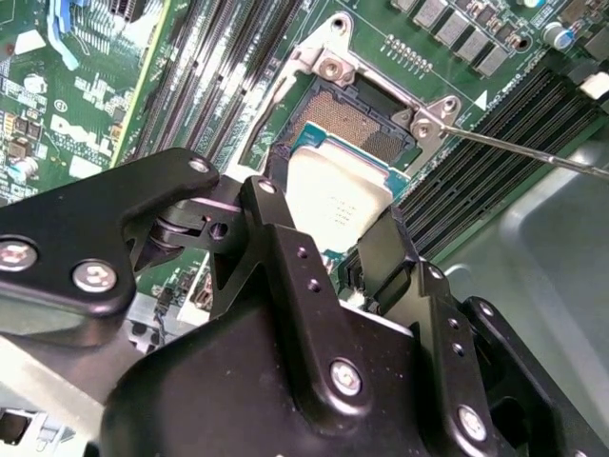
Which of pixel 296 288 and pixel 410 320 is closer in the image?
pixel 296 288

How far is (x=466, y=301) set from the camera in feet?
0.391

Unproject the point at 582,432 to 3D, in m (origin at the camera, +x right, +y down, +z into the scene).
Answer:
(0.063, 0.047, 0.084)

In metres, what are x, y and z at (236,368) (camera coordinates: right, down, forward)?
(-0.011, 0.023, 0.061)

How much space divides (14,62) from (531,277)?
0.233 m

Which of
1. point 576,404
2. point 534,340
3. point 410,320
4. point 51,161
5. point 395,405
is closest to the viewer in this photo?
point 395,405

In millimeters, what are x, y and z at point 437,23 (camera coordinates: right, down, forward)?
(47, -71, 130)

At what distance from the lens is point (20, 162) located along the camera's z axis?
0.564 ft

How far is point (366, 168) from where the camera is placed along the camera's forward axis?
15.0 centimetres

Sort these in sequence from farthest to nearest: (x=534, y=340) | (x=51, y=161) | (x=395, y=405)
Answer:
(x=51, y=161) → (x=534, y=340) → (x=395, y=405)

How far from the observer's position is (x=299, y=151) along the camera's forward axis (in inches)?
5.59

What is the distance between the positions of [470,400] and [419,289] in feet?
0.135

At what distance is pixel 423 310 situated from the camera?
0.328ft

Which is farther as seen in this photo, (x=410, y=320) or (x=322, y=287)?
(x=410, y=320)

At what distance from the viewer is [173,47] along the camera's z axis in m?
0.140

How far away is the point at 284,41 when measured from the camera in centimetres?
14.0

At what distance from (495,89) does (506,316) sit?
0.098 m

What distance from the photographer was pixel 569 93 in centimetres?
14.7

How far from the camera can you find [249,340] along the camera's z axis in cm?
6.8

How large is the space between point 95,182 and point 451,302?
0.325 ft

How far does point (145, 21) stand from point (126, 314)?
12.1 cm

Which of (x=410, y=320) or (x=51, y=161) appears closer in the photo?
(x=410, y=320)

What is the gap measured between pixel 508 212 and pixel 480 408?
0.463ft
